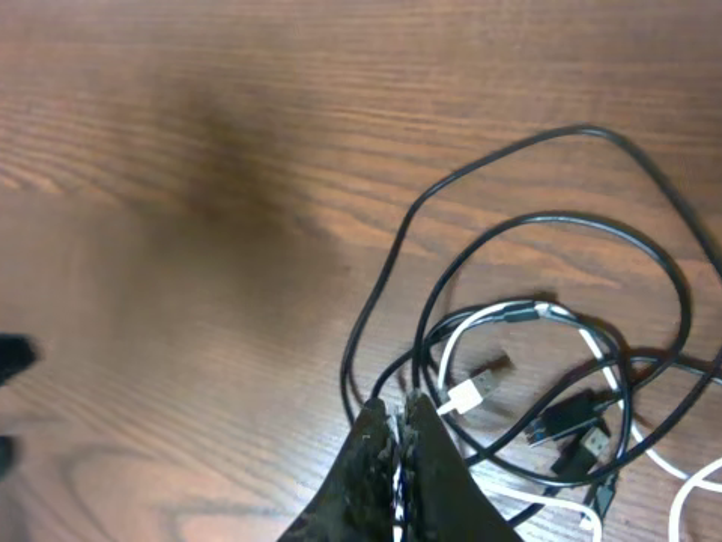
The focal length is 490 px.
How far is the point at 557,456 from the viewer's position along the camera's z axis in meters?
0.259

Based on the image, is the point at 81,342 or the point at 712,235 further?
the point at 81,342

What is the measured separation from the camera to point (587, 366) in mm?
259

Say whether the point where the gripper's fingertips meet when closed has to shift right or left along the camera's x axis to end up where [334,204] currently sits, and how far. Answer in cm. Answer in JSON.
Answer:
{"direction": "left", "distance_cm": 2.2}

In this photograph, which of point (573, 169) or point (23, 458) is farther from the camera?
point (23, 458)

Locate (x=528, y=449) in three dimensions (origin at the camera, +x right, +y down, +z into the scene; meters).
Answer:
(0.093, 0.099, 0.266)

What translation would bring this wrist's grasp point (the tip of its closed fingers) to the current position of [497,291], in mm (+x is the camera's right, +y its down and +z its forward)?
(75, -23, 187)

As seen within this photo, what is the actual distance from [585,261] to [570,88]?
0.337 ft

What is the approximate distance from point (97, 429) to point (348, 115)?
1.019 feet

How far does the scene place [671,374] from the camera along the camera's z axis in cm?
24.2

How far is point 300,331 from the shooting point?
33.0 cm

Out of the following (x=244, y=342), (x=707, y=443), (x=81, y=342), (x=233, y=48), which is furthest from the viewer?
(x=81, y=342)

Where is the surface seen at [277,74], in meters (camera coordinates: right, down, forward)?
(-0.061, -0.145, 0.362)

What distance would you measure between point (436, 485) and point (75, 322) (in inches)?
16.87

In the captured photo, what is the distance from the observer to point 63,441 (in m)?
0.405

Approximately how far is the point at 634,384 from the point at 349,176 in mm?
210

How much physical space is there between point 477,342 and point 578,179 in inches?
4.31

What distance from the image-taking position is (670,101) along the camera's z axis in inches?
10.10

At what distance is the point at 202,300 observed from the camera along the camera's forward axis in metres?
0.365

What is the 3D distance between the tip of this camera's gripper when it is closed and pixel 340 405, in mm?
225

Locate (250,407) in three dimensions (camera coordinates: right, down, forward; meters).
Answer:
(-0.075, 0.093, 0.339)

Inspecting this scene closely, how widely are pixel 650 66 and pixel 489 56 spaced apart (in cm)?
9.2

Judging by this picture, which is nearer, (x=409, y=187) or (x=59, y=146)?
(x=409, y=187)

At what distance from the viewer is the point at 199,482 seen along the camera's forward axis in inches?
13.75

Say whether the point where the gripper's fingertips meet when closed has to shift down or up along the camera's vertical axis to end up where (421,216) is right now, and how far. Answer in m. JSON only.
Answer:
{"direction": "up", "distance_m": 0.069}

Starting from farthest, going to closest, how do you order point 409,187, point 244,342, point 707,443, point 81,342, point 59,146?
point 59,146, point 81,342, point 244,342, point 409,187, point 707,443

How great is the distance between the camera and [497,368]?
0.277m
